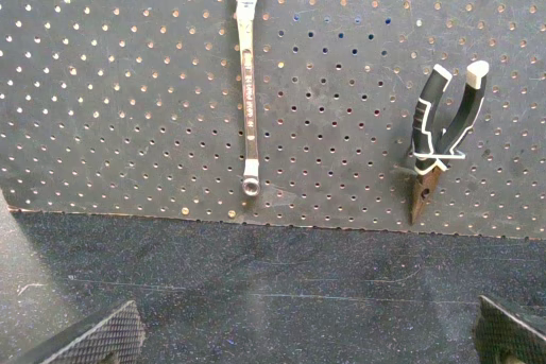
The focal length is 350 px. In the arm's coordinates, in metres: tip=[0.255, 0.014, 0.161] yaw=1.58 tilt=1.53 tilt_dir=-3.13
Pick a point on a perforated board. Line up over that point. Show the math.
Perforated board: at (104, 80)
Spot straight below the gripper: below the image
Offset right in the image ≈ -0.200 m
Offset up in the image ≈ 0.252 m
Image right, in the arm's axes = (cos(yaw), sin(yaw)) = (cos(1.58), sin(1.58)) = (-0.009, 1.000)
Image up, in the arm's axes = (-sin(yaw), cos(yaw)) = (-1.000, -0.009)
Move = offset right × image right + offset up × image up = -0.200 × (-0.009, 1.000) + 0.252 × (-1.000, -0.009) = (-0.250, -0.202) m
Goal = tip + move = (0.255, 0.014) + (-0.250, -0.202) = (0.005, -0.188) m
Distance to move = √((-0.250)² + (-0.202)²) = 0.321 m
Lined up before the move (within 0.02 m)? 0.321 ≥ 0.02, so no
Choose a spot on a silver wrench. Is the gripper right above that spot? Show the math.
Silver wrench: at (248, 51)
Spot straight below the gripper: below the image
Offset right in the image ≈ -0.060 m
Offset up in the image ≈ 0.236 m
Image right, in the arm's axes = (cos(yaw), sin(yaw)) = (cos(1.58), sin(1.58)) = (-0.009, 1.000)
Image up, in the arm's axes = (-sin(yaw), cos(yaw)) = (-1.000, -0.009)
Move = offset right × image right + offset up × image up = -0.060 × (-0.009, 1.000) + 0.236 × (-1.000, -0.009) = (-0.235, -0.062) m
Goal = tip + move = (0.255, 0.014) + (-0.235, -0.062) = (0.020, -0.048) m
Distance to move = √((-0.235)² + (-0.062)²) = 0.243 m
Lined up (within 0.02 m)? 0.243 ≥ 0.02, so no
